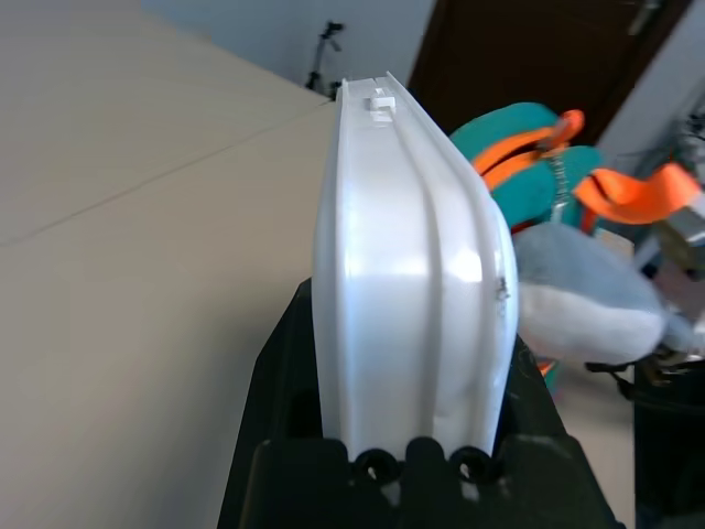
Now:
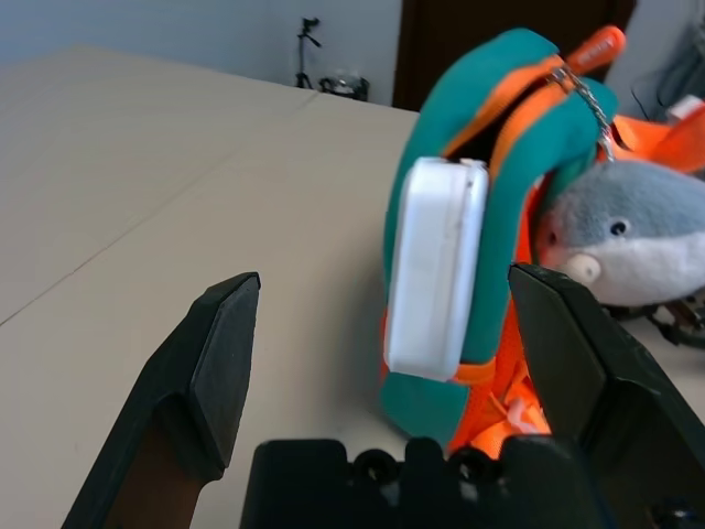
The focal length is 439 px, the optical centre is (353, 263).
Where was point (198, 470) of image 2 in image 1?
on the gripper
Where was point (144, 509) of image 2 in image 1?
on the gripper
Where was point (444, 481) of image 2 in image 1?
on the gripper
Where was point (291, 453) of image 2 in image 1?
on the gripper
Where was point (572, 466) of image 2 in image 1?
on the gripper
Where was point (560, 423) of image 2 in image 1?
on the gripper
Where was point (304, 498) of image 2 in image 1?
on the gripper
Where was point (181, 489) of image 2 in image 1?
on the gripper
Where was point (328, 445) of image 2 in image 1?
on the gripper
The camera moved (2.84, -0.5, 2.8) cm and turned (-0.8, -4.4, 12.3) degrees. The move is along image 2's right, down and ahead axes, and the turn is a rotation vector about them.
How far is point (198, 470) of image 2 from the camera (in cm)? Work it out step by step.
In image 1: it moves with the camera, so can't triangulate
Estimated depth ~ 8.6 cm
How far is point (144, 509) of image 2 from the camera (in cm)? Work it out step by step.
In image 1: it moves with the camera, so can't triangulate
Estimated depth ~ 6.9 cm
